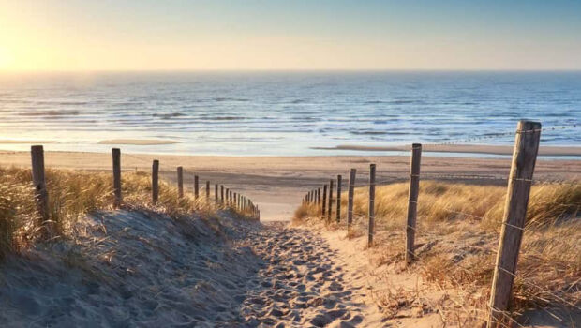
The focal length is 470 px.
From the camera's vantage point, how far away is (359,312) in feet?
18.6

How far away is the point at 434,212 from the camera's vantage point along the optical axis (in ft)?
36.7

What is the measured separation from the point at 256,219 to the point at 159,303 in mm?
12109

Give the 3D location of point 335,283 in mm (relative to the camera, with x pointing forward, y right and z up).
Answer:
(7098, 667, -1791)

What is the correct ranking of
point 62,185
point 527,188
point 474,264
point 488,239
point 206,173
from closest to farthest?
point 527,188
point 474,264
point 488,239
point 62,185
point 206,173

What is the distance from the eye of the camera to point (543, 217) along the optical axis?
8.02m

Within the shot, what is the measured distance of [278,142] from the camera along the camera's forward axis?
41.2 m

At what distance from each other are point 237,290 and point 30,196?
2.91m

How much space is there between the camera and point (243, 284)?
276 inches

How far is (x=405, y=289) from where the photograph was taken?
600 centimetres

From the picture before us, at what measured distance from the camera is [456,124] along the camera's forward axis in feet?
175

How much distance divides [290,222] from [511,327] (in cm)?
1390

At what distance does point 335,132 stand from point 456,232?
1588 inches

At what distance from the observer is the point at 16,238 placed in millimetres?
4816

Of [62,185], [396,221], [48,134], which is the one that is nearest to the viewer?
[62,185]

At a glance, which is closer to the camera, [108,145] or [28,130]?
[108,145]

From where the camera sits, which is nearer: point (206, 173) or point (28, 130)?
point (206, 173)

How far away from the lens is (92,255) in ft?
18.1

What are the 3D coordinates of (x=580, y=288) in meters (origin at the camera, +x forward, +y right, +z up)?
(4.45, 2.73, -1.17)

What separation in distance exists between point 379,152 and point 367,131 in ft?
39.5

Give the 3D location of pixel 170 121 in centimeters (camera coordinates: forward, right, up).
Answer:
(5766, -1466, 519)

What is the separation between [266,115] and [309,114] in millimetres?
6053

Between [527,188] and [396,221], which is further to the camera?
[396,221]
